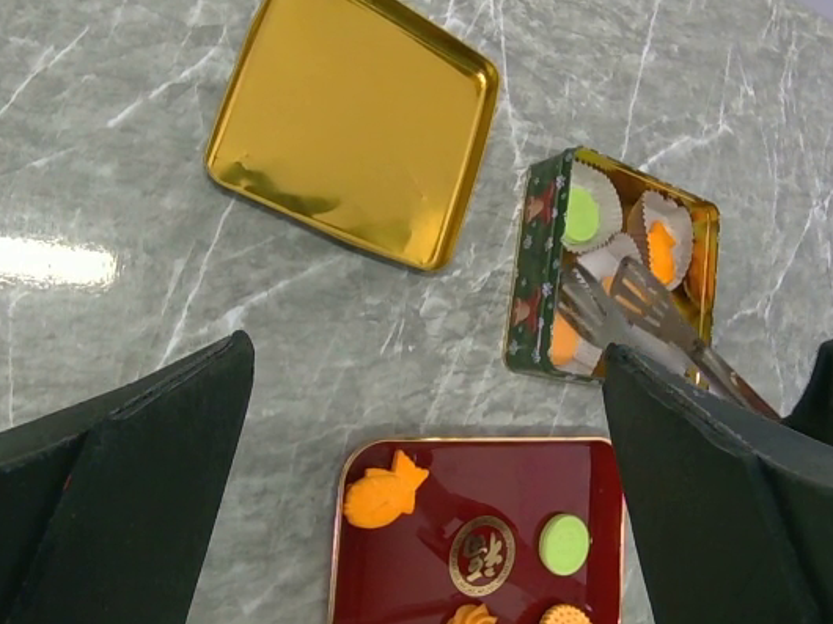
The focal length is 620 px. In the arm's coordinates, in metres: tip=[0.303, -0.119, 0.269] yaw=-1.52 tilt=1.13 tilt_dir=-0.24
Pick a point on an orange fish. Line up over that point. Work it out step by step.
Orange fish: at (381, 495)
Going straight down, the gripper lands at: (220, 367)
Gap right in the image ≈ 0.099 m
Gap up in the image ≈ -0.079 m
Image right, in the arm's axes = (cos(yaw), sin(yaw)) = (cos(-1.52), sin(-1.52)) = (0.051, -0.999)
Image up, in the arm's axes = (-sin(yaw), cos(yaw)) = (0.999, 0.051)
Move = gap right × image right + gap up × image up = 0.099 × (0.051, -0.999) + (-0.079) × (0.999, 0.051) = (-0.074, -0.103) m
New position = tip + move = (0.303, -0.119) + (-0.074, -0.103) = (0.229, -0.222) m
Distance to move = √((-0.074)² + (-0.103)²) = 0.127 m
Already lined up (within 0.02 m)? 0.127 ≥ 0.02, so no
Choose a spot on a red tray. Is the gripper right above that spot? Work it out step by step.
Red tray: at (395, 594)
Going straight down, the gripper lands at: (220, 367)
Gap right in the image ≈ 0.121 m
Gap up in the image ≈ -0.147 m
Image right, in the arm's axes = (cos(yaw), sin(yaw)) = (cos(-1.52), sin(-1.52)) = (0.051, -0.999)
Image up, in the arm's axes = (-sin(yaw), cos(yaw)) = (0.999, 0.051)
Move = gap right × image right + gap up × image up = 0.121 × (0.051, -0.999) + (-0.147) × (0.999, 0.051) = (-0.141, -0.128) m
New position = tip + move = (0.303, -0.119) + (-0.141, -0.128) = (0.162, -0.247) m
Distance to move = √((-0.141)² + (-0.128)²) = 0.190 m
Lined up (within 0.02 m)? 0.190 ≥ 0.02, so no
